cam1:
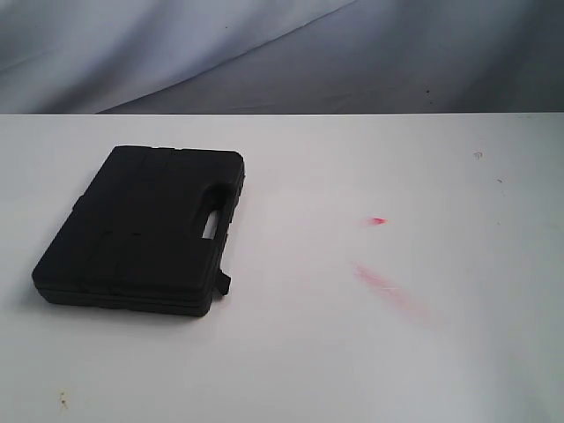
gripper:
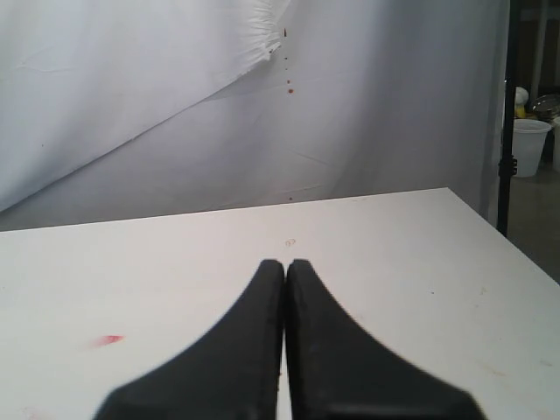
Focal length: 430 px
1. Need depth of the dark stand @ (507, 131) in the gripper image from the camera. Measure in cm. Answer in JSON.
{"estimate_cm": 103.8}
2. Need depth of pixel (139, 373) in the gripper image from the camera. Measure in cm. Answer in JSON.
{"estimate_cm": 40.6}
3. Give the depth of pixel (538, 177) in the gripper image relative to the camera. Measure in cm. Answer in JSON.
{"estimate_cm": 260.5}
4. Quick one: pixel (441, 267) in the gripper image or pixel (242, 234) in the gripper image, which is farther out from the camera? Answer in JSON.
{"estimate": "pixel (242, 234) in the gripper image"}
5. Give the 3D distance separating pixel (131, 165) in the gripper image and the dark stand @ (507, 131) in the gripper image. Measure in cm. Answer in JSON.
{"estimate_cm": 90.0}
